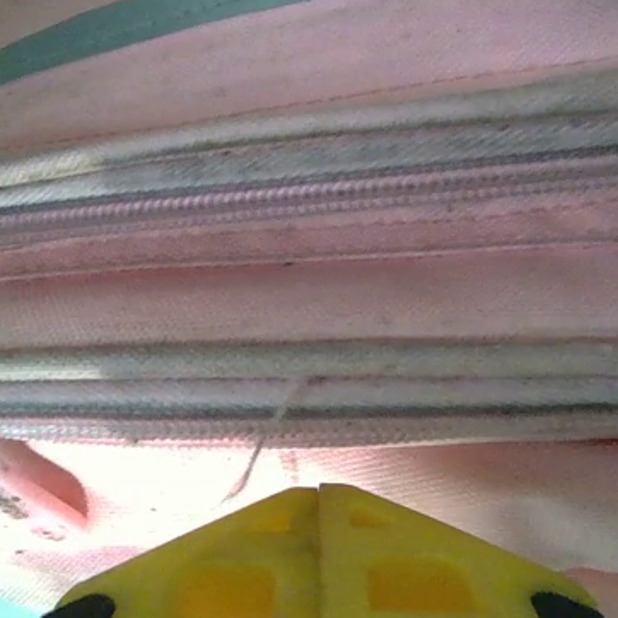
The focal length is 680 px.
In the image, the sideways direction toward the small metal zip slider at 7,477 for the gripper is left.
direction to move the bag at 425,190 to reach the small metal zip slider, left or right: left
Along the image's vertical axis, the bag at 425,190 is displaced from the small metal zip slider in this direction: up.
